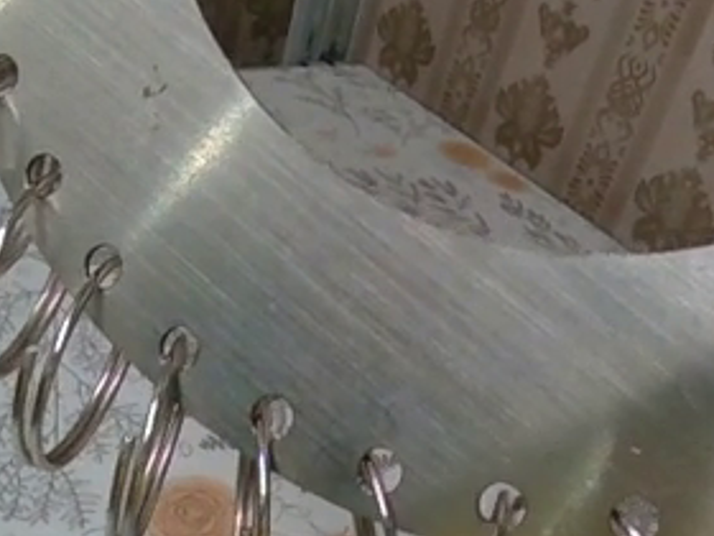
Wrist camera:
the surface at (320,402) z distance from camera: 9 cm
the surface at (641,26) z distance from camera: 67 cm
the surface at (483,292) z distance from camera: 9 cm
